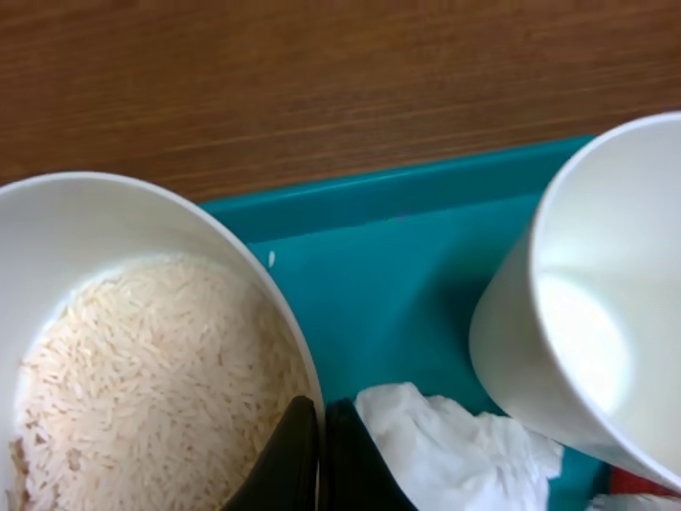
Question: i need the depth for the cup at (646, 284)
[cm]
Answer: 14.6

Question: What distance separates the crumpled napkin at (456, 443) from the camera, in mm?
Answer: 133

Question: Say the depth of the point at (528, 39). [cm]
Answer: 21.6

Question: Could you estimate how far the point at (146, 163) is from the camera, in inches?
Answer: 7.7

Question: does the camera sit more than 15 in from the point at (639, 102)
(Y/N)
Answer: N.

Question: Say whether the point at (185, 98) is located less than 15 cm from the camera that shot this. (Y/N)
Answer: N.

